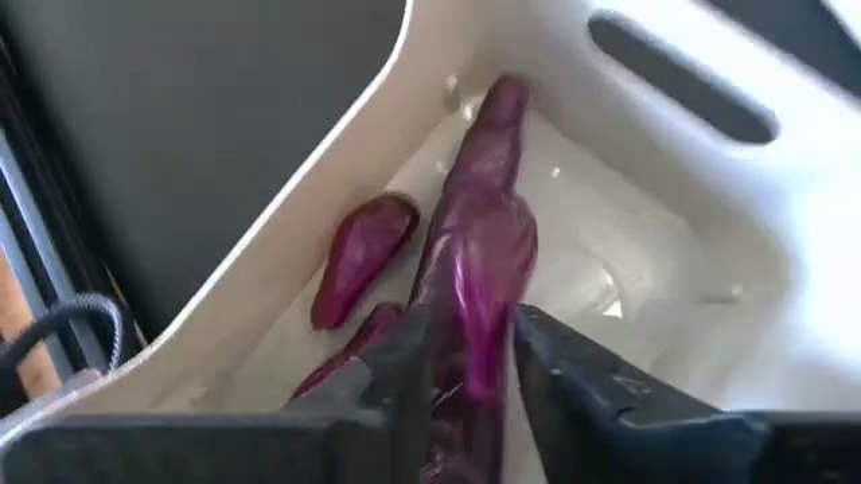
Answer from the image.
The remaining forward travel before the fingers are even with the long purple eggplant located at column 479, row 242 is 0.032 m.
